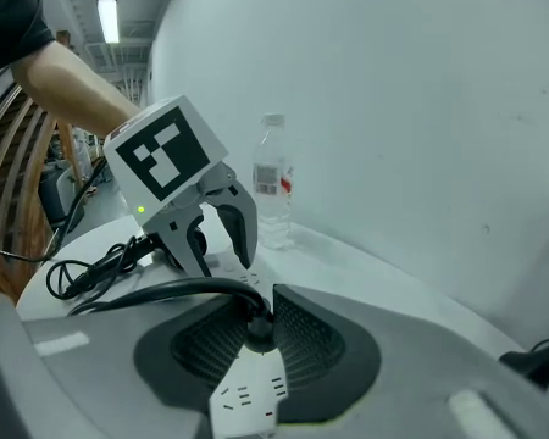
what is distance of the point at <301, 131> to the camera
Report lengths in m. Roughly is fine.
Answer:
It's about 0.36 meters away.
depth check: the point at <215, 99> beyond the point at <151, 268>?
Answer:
Yes.
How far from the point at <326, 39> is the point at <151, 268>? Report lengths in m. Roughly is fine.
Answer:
0.51 meters or so.
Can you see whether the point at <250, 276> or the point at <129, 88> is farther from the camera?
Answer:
the point at <129, 88>
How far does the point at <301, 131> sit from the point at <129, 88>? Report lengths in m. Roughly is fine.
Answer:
It's about 5.04 meters.
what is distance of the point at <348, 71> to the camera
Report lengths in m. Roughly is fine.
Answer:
It's about 0.24 meters away.
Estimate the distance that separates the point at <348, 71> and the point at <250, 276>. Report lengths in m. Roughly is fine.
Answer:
Approximately 0.36 meters.
